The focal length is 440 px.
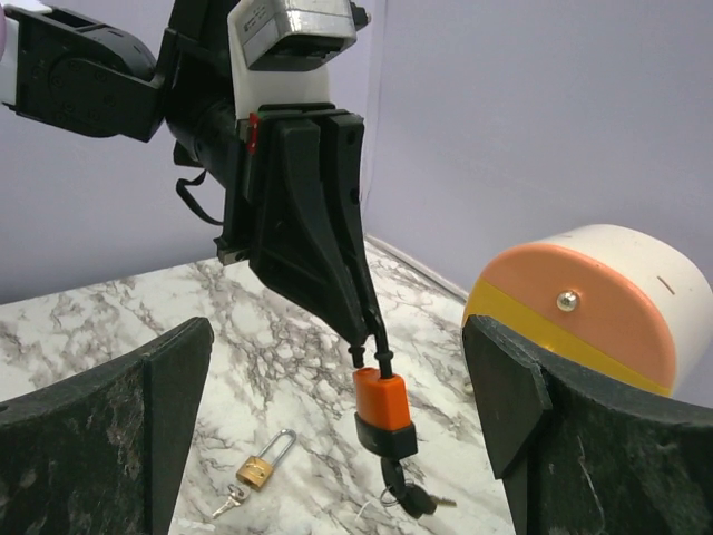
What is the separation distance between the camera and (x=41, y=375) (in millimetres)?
528

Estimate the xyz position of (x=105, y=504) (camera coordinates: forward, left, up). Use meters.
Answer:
(0.084, 0.049, -0.045)

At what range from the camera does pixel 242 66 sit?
0.21 meters

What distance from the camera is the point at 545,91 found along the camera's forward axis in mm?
640

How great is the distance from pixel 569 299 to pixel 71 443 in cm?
44.6

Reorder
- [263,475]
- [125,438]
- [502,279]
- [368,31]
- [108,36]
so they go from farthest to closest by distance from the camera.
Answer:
[368,31] → [502,279] → [263,475] → [108,36] → [125,438]

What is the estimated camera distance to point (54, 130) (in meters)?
0.60

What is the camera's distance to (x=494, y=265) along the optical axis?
0.51 metres

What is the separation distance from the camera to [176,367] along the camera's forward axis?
117mm

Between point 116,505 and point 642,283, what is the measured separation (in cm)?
46.0

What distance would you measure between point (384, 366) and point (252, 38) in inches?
6.78

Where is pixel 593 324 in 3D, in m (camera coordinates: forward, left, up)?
(0.434, -0.234, -0.055)

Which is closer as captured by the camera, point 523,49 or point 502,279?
point 502,279

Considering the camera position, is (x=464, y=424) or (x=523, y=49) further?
(x=523, y=49)

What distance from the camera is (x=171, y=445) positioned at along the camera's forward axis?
0.11 meters

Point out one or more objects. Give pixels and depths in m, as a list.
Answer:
- orange padlock (384, 404): 0.231 m
- cylinder (586, 305): 0.435 m
- brass padlock (259, 468): 0.452 m

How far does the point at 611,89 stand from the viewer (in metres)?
0.57

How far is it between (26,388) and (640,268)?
2.276ft
